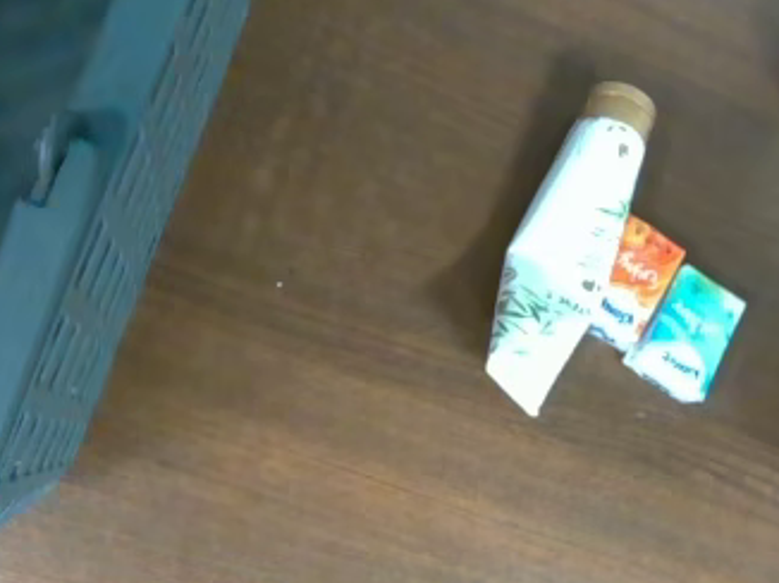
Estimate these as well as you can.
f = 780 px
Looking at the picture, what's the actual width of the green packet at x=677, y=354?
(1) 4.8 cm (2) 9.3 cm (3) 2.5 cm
1
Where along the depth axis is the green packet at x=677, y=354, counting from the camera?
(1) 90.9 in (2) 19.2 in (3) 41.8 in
2
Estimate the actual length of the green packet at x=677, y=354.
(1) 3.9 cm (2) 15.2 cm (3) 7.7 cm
3
